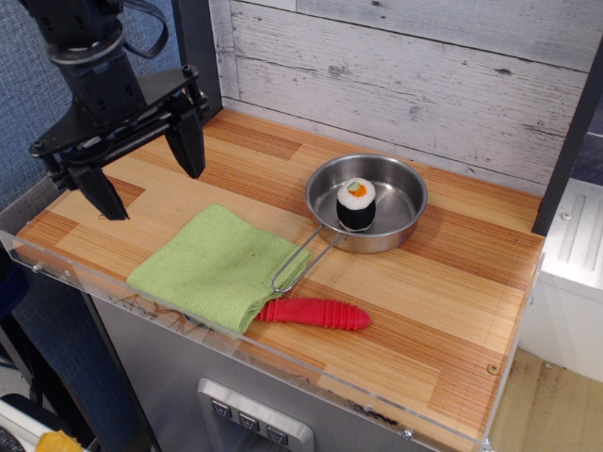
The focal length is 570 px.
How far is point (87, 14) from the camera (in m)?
0.261
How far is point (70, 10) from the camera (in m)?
0.260
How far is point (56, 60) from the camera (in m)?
0.274
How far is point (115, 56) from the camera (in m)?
0.287
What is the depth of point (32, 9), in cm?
26.1
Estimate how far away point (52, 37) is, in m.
0.272
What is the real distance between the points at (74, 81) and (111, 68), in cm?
2.1
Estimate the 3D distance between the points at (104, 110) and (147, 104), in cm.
2.5
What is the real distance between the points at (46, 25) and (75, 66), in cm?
2.1
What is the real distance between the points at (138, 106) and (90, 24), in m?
0.056
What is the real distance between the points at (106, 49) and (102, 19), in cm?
1.4
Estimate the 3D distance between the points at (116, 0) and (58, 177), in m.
0.103
